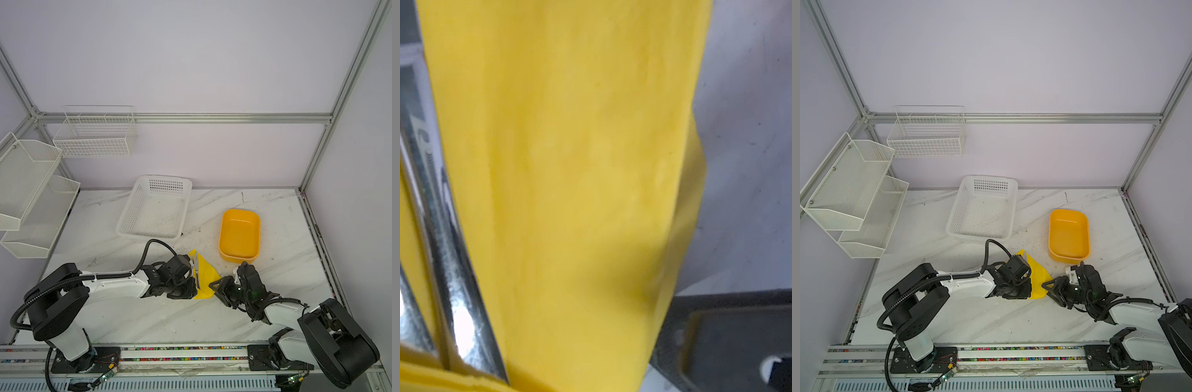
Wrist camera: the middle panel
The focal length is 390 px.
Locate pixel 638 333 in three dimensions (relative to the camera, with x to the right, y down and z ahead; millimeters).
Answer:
(12, 40, 127)

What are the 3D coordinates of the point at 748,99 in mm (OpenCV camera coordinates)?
(51, -31, 176)

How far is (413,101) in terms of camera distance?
75mm

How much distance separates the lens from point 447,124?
82mm

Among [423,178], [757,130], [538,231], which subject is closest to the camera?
[423,178]

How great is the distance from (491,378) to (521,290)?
22 mm

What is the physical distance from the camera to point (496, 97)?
0.09 m

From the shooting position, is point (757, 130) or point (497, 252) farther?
point (757, 130)

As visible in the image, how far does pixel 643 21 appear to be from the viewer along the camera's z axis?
0.11m

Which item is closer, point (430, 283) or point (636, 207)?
point (430, 283)

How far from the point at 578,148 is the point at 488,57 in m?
0.03

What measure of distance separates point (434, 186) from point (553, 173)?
3.0cm

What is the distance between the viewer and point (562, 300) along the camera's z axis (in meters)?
0.11

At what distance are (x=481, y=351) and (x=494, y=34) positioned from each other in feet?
0.22

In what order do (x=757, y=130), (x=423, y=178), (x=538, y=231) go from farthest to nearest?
(x=757, y=130)
(x=538, y=231)
(x=423, y=178)

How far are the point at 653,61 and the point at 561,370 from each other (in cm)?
7.9

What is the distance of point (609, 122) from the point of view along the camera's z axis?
0.348ft

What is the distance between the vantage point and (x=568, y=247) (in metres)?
0.11

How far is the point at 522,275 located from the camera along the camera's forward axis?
9.9 centimetres

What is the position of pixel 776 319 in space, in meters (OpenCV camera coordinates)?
(0.038, 0.026, 0.102)

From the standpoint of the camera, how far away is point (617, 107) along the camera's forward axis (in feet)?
0.35

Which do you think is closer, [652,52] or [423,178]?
[423,178]

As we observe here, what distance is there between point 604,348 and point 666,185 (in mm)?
47
